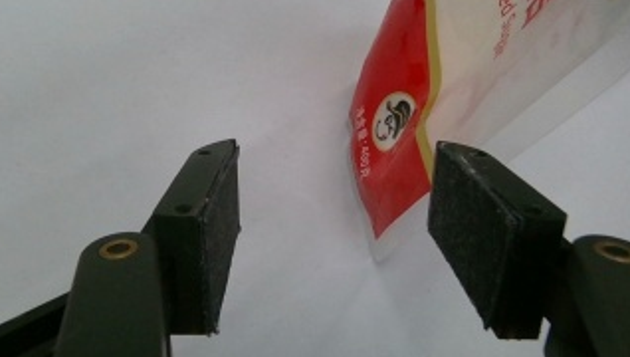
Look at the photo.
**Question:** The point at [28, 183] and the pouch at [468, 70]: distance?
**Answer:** 0.158 m.

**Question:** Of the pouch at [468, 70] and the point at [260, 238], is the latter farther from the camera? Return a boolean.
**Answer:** True

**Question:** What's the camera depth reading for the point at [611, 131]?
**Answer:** 0.244 m.

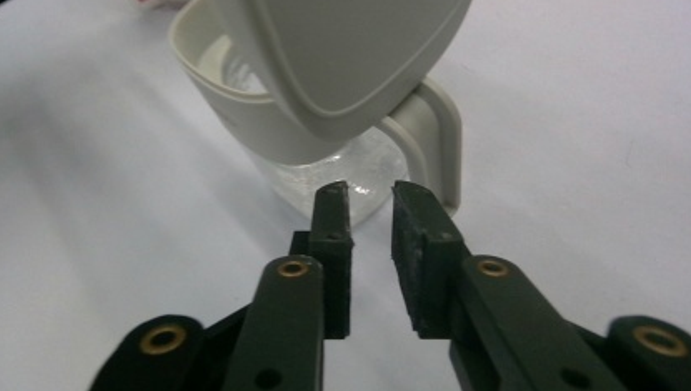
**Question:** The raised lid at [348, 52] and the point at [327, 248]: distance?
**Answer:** 0.044 m.

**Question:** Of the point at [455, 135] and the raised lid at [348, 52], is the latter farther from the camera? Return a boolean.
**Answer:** False

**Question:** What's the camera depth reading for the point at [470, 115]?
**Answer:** 0.214 m.

